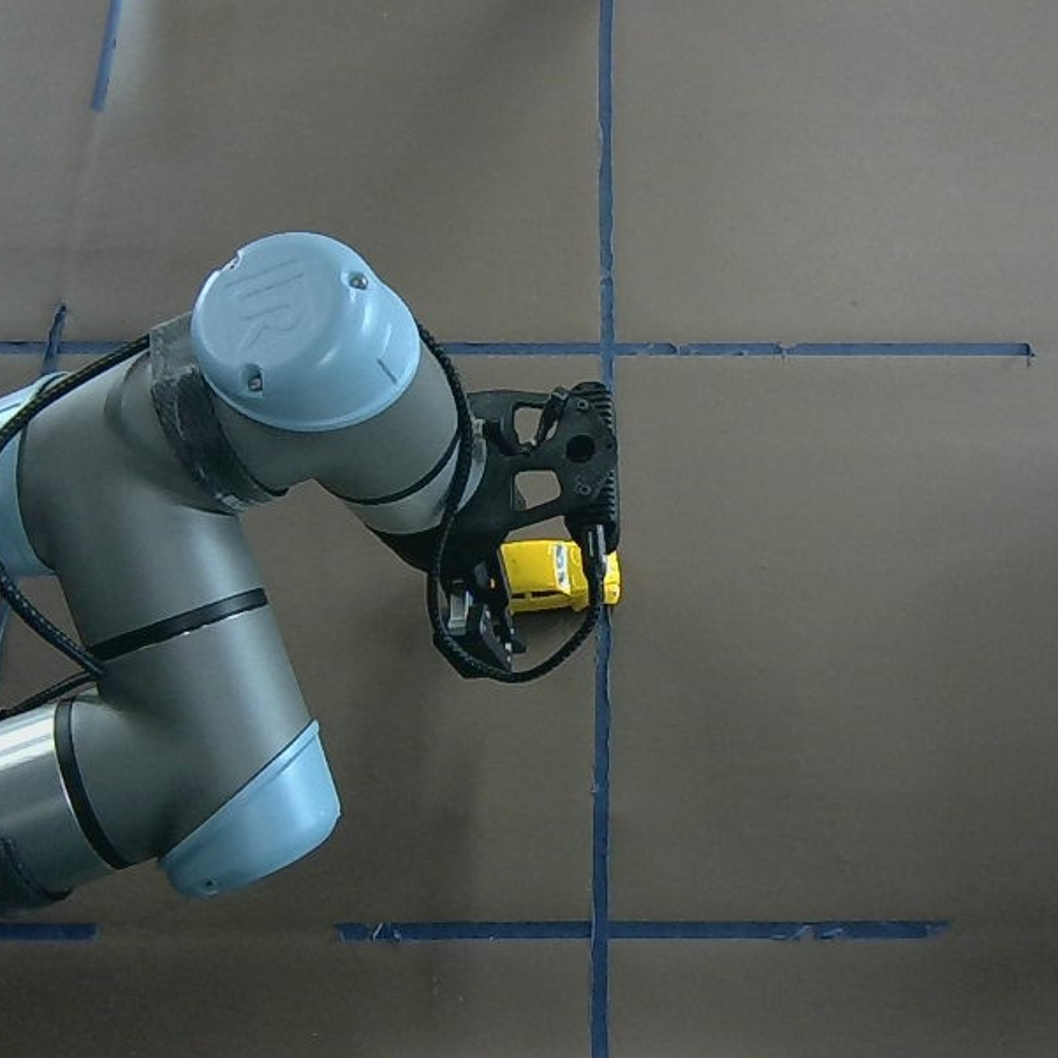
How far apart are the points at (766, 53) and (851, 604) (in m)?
0.458
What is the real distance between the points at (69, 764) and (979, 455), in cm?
61.9
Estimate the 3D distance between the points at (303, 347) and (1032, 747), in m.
0.555
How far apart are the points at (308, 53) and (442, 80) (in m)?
0.111
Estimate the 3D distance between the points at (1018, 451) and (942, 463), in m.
0.056
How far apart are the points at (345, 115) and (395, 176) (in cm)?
7.7
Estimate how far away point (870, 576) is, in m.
0.838
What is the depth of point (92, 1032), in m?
0.732
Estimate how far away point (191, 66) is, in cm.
98.0
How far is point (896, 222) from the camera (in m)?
0.938
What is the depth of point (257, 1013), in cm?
73.7
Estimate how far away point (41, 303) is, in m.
0.904
